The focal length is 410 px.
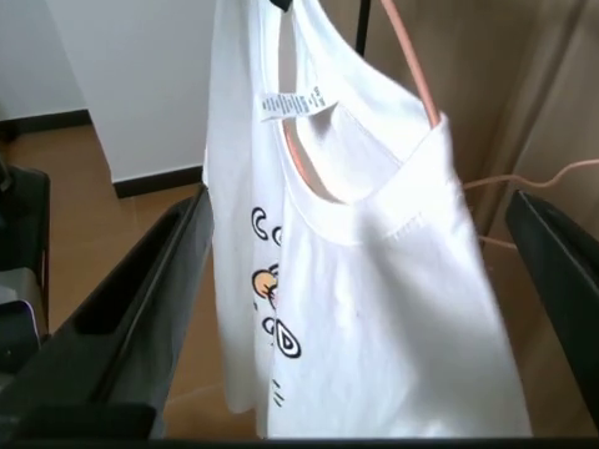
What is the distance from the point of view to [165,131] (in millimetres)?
1696

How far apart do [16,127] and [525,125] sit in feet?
7.824

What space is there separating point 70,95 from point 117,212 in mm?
837

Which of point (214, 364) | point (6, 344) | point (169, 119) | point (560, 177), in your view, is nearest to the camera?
point (6, 344)

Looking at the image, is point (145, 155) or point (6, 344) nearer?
point (6, 344)

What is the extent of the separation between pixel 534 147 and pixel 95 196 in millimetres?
1734

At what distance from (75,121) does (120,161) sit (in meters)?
0.722

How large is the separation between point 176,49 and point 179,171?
0.519 m

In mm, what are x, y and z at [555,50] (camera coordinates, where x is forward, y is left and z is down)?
(535, -363, -247)

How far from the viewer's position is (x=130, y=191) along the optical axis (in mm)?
1802

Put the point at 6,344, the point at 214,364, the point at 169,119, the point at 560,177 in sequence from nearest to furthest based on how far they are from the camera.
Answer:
the point at 6,344 → the point at 560,177 → the point at 214,364 → the point at 169,119

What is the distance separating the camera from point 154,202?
69.88 inches

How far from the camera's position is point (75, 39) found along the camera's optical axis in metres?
1.399

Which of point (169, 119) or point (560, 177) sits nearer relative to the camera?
point (560, 177)

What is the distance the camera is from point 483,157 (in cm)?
72.8

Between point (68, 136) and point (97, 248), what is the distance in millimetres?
917

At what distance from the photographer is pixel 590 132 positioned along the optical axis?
0.528 metres

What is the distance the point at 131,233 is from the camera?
64.16 inches

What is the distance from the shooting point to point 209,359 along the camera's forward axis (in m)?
1.246

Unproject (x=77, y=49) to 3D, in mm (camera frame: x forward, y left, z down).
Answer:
(1419, 763, -605)

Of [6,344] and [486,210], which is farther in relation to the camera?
[486,210]

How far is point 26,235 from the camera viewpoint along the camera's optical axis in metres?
0.492

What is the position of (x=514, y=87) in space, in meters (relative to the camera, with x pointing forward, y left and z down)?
(0.613, -0.344, -0.219)
